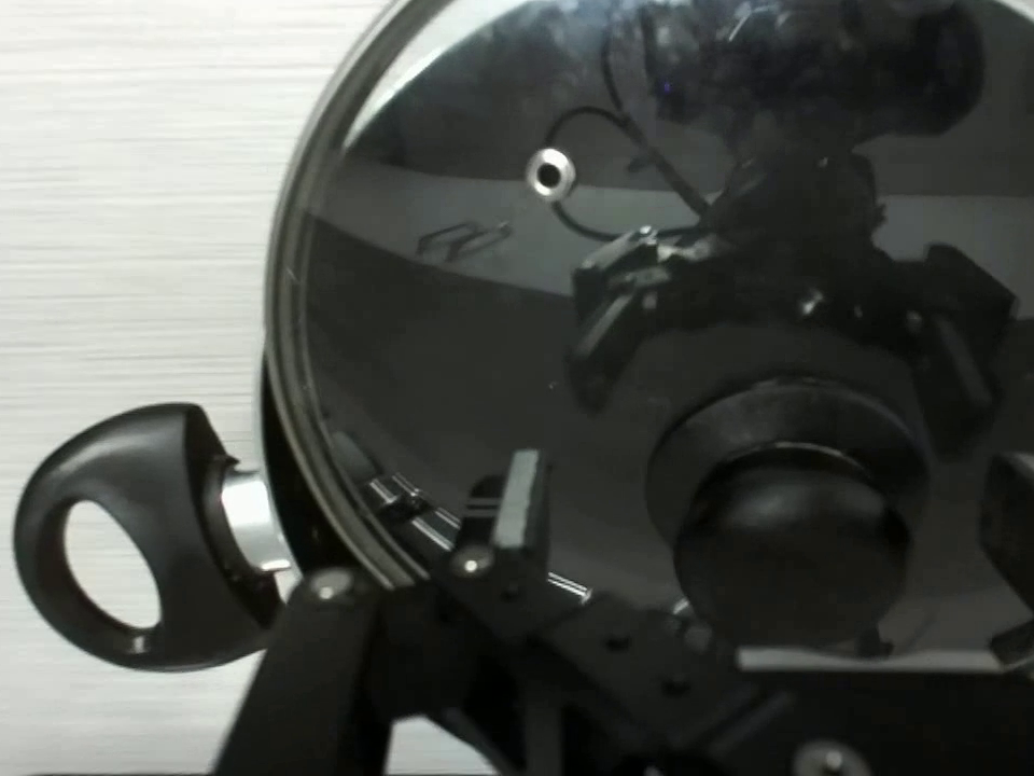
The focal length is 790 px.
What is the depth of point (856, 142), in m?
0.148
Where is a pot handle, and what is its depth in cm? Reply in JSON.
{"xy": [145, 461], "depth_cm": 21.4}
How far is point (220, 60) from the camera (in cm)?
26.0
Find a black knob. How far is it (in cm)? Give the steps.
Pixel: (792, 545)
Endpoints: (675, 544), (908, 548)
Size in pixels = sqrt((908 - 675)^2 + (548 - 544)^2) = 233 px
Physical size ≈ 4.2 cm
Distance from the camera = focal length * physical size / size in pixels = 790 * 4.2 / 233 = 14.2 cm
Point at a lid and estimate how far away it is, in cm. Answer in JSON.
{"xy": [772, 254], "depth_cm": 15.4}
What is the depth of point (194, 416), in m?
0.221
